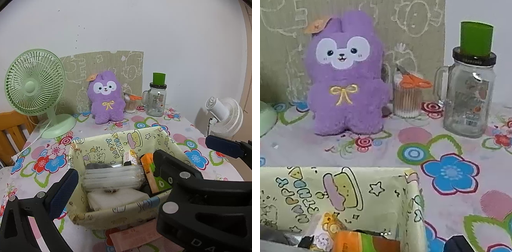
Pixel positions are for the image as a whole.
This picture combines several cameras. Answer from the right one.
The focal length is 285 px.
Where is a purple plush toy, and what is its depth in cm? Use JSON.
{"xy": [347, 79], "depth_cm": 43.7}
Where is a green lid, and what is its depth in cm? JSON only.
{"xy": [475, 39], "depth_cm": 36.0}
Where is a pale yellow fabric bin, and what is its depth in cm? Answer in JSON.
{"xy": [416, 217], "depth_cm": 19.5}
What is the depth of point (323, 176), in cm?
24.7
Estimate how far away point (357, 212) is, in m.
0.26
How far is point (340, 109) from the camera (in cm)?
44.7
